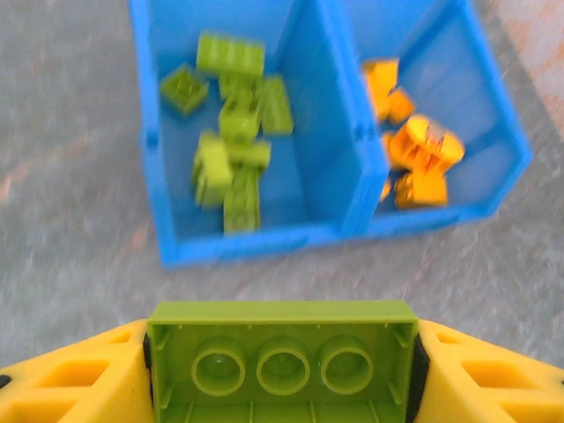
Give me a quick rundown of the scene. A gripper with yellow fingers is holding a green toy brick, seen from its hollow underside. Beyond it, blue open-top bins sit on a mottled grey surface, with green bricks on the left and orange ones on the right.
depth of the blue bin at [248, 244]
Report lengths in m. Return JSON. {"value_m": 0.262}
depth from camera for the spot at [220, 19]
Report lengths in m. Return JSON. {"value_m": 0.318}
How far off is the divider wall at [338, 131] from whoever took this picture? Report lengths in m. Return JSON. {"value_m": 0.272}
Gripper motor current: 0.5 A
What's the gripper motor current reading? 0.5 A
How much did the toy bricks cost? I can't tell their price from a photo.
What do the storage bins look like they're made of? They look like they're made of plastic.
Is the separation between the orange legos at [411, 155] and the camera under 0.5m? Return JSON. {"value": true}
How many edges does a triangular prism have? A triangular prism has nine edges.
